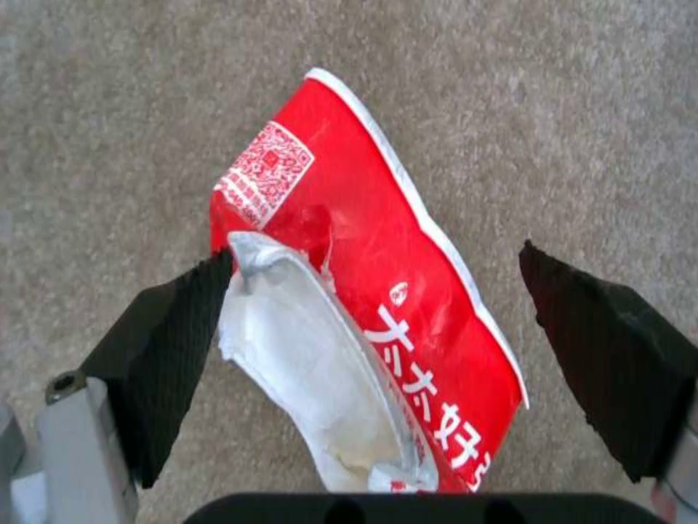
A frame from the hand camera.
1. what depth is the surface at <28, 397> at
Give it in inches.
~5.9 inches.
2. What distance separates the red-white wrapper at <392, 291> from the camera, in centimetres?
~15.6 centimetres.
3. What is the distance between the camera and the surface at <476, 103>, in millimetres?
~202 millimetres.
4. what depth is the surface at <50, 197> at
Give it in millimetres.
~156 millimetres.
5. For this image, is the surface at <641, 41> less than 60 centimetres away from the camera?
Yes.
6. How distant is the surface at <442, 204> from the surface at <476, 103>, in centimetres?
~4.9 centimetres.
